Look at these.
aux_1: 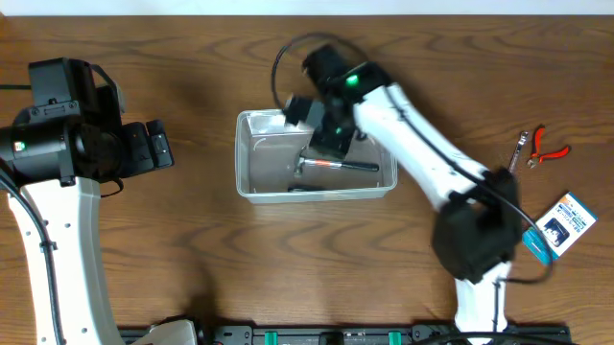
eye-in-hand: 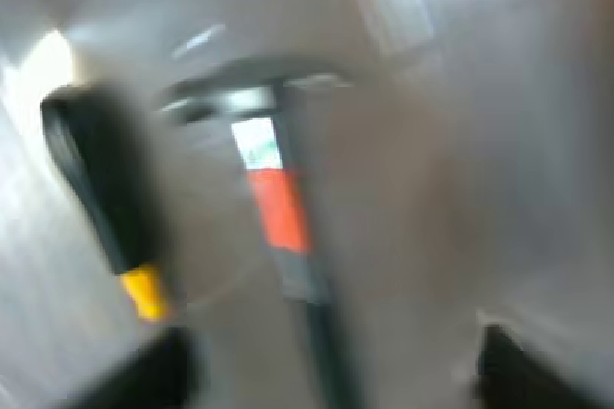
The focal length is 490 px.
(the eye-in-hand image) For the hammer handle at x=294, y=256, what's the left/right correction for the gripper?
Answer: left 1.5 centimeters
